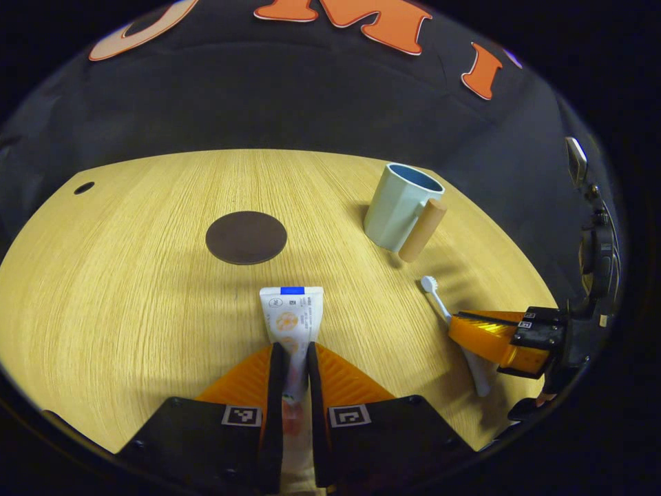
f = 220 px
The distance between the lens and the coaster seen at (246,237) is 23 centimetres.
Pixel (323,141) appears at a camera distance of 43 centimetres.
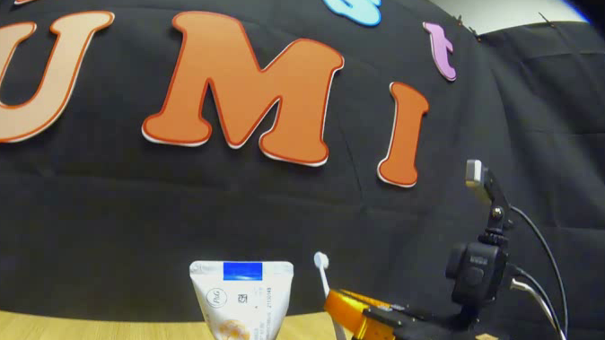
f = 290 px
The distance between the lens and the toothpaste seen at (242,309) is 11 centimetres.
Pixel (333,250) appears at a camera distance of 63 centimetres.
